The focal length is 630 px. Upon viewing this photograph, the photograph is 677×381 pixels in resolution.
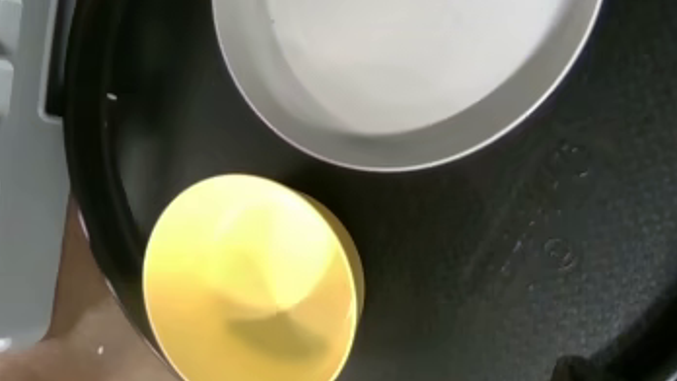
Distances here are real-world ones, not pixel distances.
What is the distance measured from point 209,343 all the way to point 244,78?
0.479ft

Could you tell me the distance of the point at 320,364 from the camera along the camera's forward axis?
1.075ft

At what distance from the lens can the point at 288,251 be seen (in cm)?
35.0

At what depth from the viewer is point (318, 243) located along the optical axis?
1.127 feet

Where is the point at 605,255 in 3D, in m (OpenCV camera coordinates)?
(0.115, 0.028, 0.298)

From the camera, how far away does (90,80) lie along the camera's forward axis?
0.380m

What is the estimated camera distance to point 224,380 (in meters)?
0.332

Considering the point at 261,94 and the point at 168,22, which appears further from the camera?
the point at 168,22

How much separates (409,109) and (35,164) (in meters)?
0.234

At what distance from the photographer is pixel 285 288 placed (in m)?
0.354

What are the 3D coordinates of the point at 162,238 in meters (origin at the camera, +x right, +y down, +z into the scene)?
(-0.094, 0.025, 0.328)

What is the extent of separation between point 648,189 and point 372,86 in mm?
129

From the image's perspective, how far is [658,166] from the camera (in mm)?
287

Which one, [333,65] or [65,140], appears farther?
[65,140]

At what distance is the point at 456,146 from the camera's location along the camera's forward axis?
302 millimetres

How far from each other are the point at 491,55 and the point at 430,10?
0.036m

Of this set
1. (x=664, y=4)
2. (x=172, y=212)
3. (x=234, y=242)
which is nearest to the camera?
(x=664, y=4)

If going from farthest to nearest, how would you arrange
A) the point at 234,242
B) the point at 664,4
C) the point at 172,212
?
the point at 234,242, the point at 172,212, the point at 664,4

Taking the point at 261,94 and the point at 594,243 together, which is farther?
the point at 261,94

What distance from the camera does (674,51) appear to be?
0.916 feet

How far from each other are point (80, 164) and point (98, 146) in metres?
0.016

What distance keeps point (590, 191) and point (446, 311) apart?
88 millimetres

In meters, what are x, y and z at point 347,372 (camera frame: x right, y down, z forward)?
(0.003, 0.097, 0.349)
